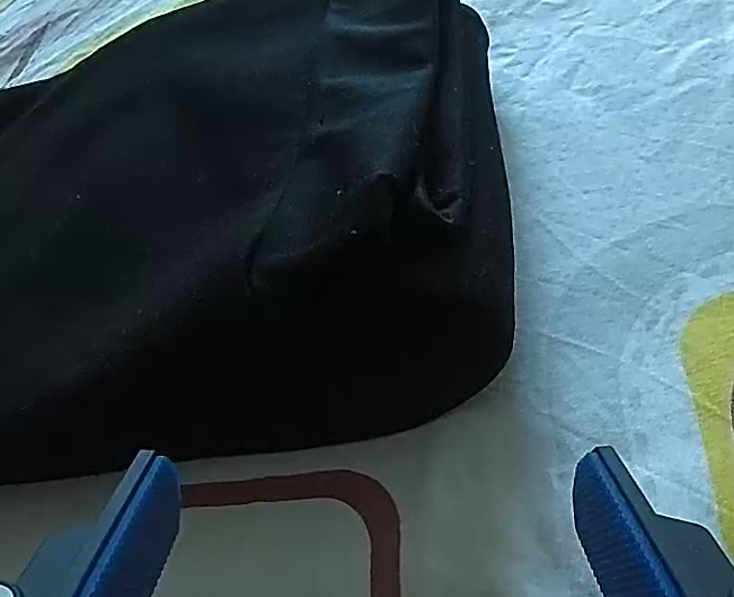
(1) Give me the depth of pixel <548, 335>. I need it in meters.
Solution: 0.187
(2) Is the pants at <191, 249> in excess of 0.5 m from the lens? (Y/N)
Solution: N
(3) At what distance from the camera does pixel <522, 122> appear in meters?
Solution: 0.240
